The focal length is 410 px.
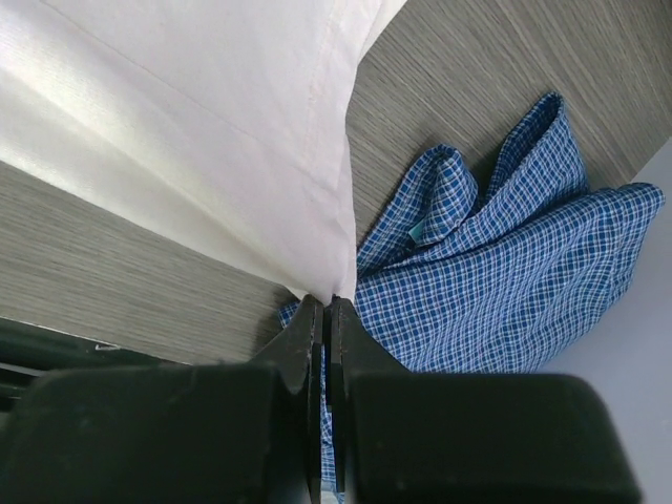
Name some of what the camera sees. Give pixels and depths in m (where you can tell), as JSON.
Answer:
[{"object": "white tee", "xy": [209, 116]}, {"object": "blue checked cloth", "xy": [505, 294], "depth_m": 0.286}]

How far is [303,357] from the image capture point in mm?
84

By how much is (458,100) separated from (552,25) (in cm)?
7.2

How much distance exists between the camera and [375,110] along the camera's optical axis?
230 mm

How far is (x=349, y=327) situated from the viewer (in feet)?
0.346

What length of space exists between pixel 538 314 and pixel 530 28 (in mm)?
192

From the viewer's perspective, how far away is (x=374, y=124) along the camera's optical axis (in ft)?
0.768

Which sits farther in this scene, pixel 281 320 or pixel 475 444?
pixel 281 320

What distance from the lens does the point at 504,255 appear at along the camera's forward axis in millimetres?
263

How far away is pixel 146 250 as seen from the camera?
22.4 centimetres

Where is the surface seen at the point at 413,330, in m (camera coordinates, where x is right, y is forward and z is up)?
(0.049, 0.267, -0.051)

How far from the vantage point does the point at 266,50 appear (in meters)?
0.183

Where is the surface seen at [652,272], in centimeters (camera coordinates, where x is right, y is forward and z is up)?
(27.5, 35.5, -1.8)

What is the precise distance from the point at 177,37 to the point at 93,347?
18.0cm

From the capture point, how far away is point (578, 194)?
30.5 cm

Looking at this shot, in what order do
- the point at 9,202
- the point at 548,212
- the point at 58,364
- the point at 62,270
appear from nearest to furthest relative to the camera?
1. the point at 9,202
2. the point at 62,270
3. the point at 58,364
4. the point at 548,212

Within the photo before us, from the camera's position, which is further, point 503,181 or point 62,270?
point 503,181

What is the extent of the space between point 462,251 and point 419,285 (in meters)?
0.035
